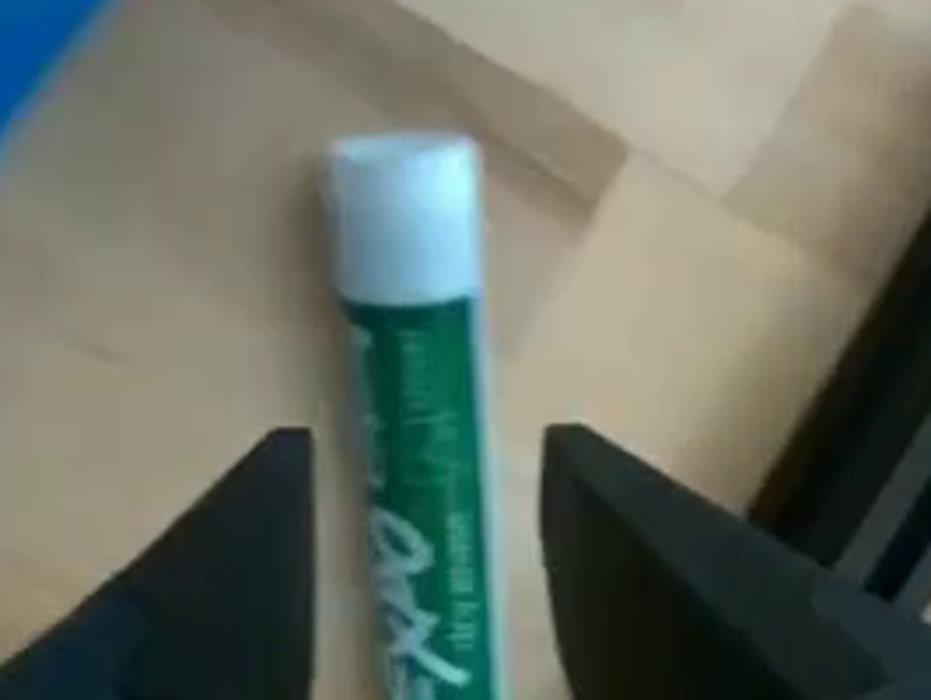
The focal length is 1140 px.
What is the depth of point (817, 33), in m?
0.164
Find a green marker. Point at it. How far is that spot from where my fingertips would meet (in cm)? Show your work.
Where the fingertips would meet: at (451, 485), depth ≈ 10.9 cm
Green marker: at (404, 176), depth ≈ 14.8 cm
Forward = object depth - fingertip depth = 14.8 - 10.9 = 3.9 cm
Right of the fingertips ≈ -0.2 cm
Down from the fingertips ≈ -3.3 cm
Distance = √(forward² + right² + down²) = √(3.9² + (-0.2)² + (-3.3)²) = 5.1 cm
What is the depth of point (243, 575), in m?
0.074
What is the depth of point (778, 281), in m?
0.172
